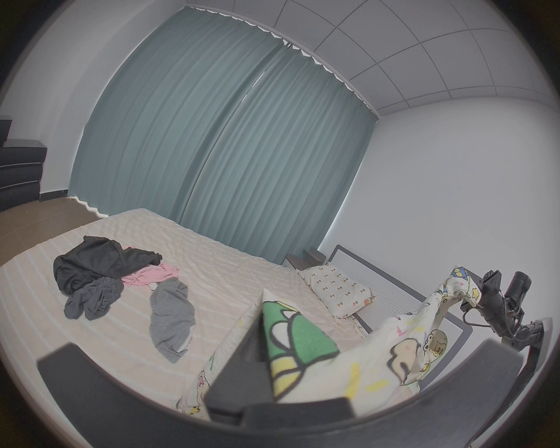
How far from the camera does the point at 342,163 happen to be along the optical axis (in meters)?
1.78

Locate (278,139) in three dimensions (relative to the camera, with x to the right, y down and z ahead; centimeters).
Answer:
(0.0, -90.2, 149.9)

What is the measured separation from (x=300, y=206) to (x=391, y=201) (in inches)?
38.79

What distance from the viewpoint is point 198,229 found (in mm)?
1479

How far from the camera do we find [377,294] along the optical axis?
1009mm

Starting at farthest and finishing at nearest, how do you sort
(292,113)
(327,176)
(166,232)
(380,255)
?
(327,176) → (292,113) → (380,255) → (166,232)

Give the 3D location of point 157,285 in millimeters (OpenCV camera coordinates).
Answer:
(-494, 249, 483)

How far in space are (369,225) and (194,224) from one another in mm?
1796

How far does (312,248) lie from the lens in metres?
1.98

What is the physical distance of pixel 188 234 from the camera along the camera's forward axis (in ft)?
3.66

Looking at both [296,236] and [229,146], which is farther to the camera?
[296,236]

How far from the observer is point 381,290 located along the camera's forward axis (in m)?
1.00

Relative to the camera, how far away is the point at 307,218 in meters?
1.84

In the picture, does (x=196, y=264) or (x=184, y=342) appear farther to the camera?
(x=196, y=264)

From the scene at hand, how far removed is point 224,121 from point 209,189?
0.70 m

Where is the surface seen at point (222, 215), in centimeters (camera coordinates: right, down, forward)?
(-58.6, -8.7, 152.7)

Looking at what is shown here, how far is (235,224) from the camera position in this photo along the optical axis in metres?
1.59

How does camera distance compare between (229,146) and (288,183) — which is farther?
(288,183)

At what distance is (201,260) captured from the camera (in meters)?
0.89

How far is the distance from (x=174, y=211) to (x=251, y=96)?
1445mm

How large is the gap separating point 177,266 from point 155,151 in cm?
126.6

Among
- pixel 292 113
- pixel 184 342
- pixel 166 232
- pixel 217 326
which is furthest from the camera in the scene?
pixel 292 113

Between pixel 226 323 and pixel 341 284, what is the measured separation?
3.346ft
